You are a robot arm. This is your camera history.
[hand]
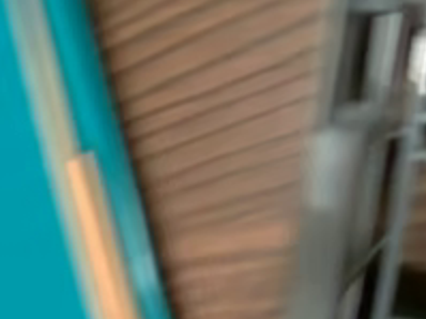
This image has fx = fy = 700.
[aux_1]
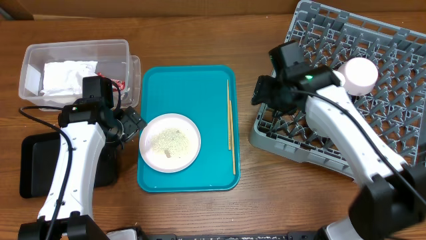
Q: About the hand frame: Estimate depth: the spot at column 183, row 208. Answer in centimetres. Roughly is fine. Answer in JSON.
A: {"answer_cm": 25}
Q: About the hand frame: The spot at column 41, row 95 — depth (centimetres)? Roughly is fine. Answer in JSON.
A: {"answer_cm": 26}
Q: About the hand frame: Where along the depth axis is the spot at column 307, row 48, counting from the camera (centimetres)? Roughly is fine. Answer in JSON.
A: {"answer_cm": 23}
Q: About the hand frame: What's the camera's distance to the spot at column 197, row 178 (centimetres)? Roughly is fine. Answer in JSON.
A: {"answer_cm": 25}
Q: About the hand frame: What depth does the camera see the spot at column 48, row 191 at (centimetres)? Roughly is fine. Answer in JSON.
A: {"answer_cm": 27}
